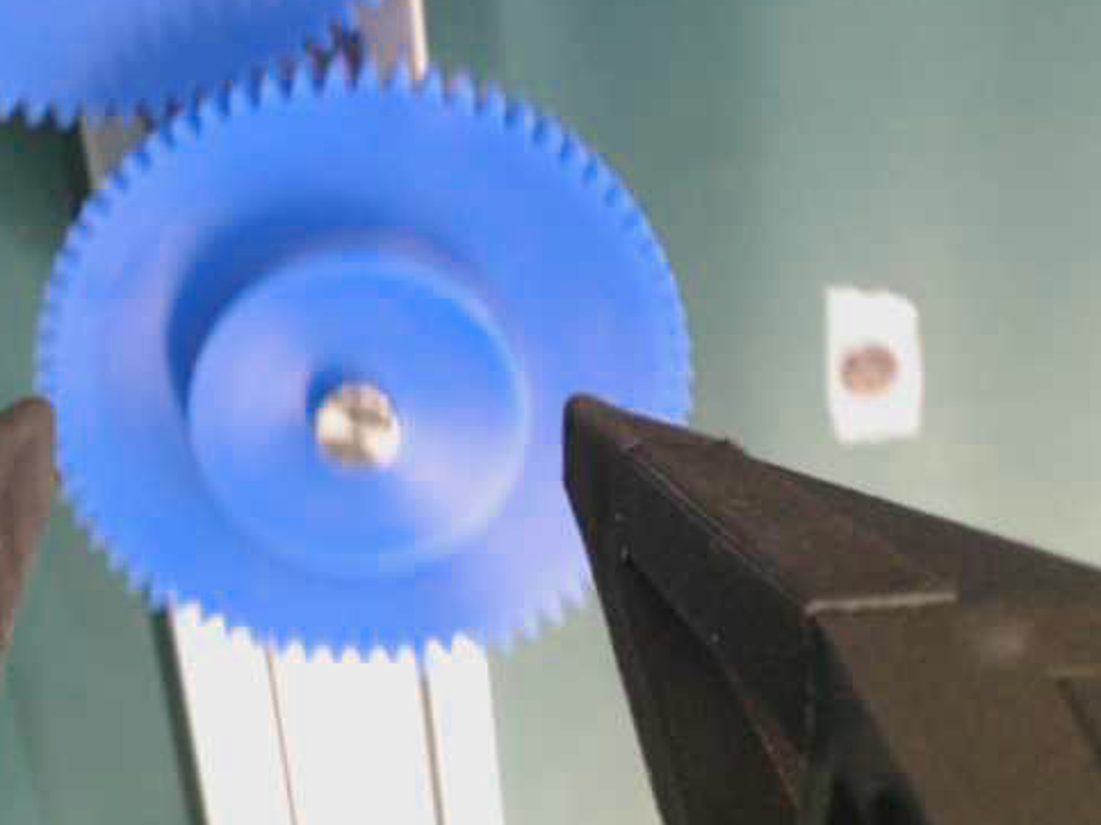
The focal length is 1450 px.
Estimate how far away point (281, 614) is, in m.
0.24
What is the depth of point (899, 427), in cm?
29.9
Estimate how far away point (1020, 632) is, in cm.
8.8
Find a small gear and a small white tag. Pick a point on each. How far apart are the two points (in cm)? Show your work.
Small gear: pixel (361, 390), depth: about 21.6 cm
Small white tag: pixel (871, 365), depth: about 29.5 cm
Difference across the image: about 10.5 cm
Depth difference = 29.5 - 21.6 = 7.9 cm
Straight-line distance = sqrt(difference across the image^2 + depth difference^2) = sqrt(10.5^2 + 7.9^2) = 13.1 cm
